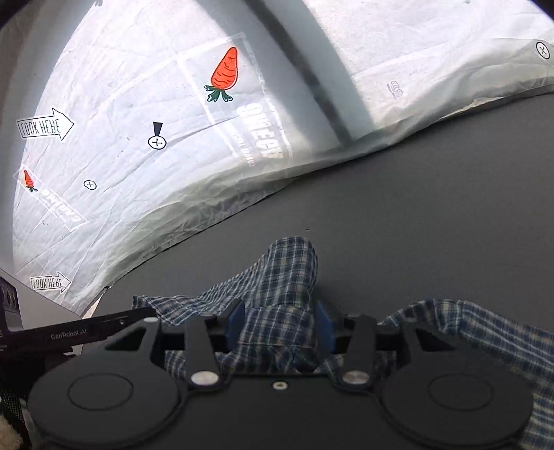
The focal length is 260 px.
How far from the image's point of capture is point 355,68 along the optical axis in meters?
0.22

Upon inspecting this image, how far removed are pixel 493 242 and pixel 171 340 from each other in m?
0.22

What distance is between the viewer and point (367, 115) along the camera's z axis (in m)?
0.26

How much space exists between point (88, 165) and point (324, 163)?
0.37 metres

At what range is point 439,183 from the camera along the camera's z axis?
20.9 centimetres

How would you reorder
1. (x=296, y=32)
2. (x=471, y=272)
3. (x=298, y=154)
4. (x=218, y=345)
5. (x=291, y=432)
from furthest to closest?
(x=298, y=154)
(x=296, y=32)
(x=471, y=272)
(x=218, y=345)
(x=291, y=432)

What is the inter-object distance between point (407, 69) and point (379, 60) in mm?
35

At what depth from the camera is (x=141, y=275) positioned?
1.498 ft

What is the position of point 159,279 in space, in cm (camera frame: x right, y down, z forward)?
(-21.1, 6.7, 40.1)

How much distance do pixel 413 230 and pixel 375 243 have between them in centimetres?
3.6

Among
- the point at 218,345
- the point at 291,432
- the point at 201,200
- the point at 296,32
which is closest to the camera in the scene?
the point at 291,432

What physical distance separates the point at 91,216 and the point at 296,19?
0.51 meters

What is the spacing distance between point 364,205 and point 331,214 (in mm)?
37

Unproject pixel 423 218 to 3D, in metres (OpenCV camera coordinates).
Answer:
(0.123, -0.019, 0.201)

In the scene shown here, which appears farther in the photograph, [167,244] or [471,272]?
[167,244]

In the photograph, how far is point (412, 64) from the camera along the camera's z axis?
8.02 inches

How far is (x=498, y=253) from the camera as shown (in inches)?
5.74

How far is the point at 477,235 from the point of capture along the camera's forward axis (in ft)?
0.54

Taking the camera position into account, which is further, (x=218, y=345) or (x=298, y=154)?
(x=298, y=154)

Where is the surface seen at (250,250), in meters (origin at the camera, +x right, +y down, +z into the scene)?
(-0.039, 0.013, 0.308)

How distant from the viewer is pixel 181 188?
1.269ft

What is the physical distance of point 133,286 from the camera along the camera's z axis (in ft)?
1.50

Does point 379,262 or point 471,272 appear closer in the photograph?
point 471,272
